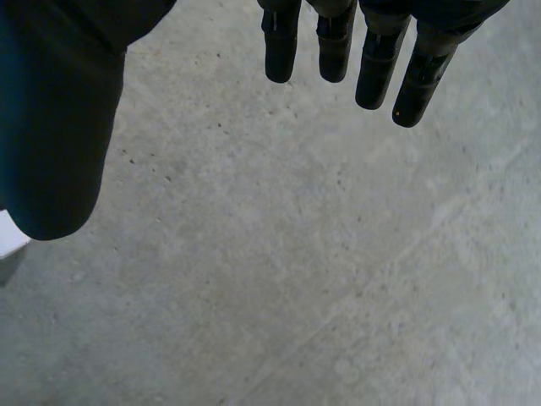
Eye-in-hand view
Camera-to-point (434, 184) range? -> 79.9 centimeters
Please compare point (450, 98) and point (58, 316) and say which is nearer to the camera. -> point (58, 316)
Tell me how far into the scene point (526, 137) sits, measured from the camera. -> 85.1 centimeters
Does point (250, 309) lie farther from the camera than point (478, 329)? Yes or no? -> no
